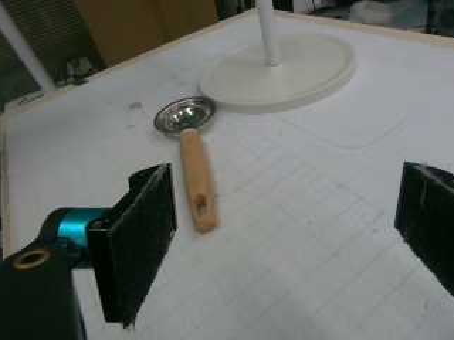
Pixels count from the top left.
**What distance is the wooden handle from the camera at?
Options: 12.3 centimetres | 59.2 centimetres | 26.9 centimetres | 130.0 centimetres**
26.9 centimetres

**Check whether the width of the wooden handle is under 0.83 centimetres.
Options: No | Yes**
No

